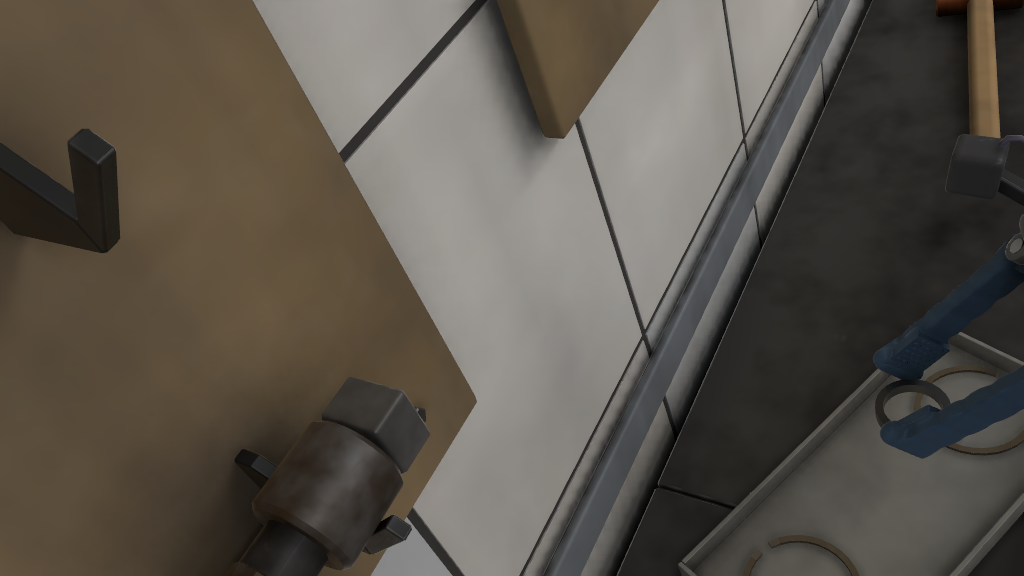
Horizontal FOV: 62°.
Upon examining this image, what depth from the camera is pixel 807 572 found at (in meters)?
0.607

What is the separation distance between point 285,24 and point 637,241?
0.361 metres

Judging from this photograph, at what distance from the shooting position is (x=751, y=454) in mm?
691

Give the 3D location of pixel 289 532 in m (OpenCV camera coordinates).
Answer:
(-0.072, 0.079, 0.272)

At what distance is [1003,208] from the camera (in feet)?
2.574

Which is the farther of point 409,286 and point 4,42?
point 409,286

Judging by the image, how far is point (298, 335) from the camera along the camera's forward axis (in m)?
0.329

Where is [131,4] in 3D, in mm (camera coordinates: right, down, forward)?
(-113, -85, 253)

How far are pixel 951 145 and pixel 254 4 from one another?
783mm

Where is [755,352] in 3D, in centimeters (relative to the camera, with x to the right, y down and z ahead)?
(21.8, 5.8, 75.9)

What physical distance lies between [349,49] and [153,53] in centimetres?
11.2

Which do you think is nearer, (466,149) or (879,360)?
(466,149)

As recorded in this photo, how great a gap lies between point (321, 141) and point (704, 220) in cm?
48.7

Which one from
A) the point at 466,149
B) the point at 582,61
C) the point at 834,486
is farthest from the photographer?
the point at 834,486

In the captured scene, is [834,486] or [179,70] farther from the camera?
[834,486]

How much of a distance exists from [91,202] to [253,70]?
0.118 meters

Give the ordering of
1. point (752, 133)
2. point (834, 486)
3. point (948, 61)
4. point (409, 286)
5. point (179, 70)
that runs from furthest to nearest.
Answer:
point (948, 61) > point (752, 133) > point (834, 486) > point (409, 286) > point (179, 70)

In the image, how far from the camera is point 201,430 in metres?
0.297

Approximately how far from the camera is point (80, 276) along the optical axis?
25.2cm

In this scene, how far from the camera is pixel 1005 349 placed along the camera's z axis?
0.685m

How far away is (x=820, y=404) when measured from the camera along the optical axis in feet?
2.305

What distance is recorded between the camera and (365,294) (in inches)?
14.08

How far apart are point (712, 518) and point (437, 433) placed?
0.332m
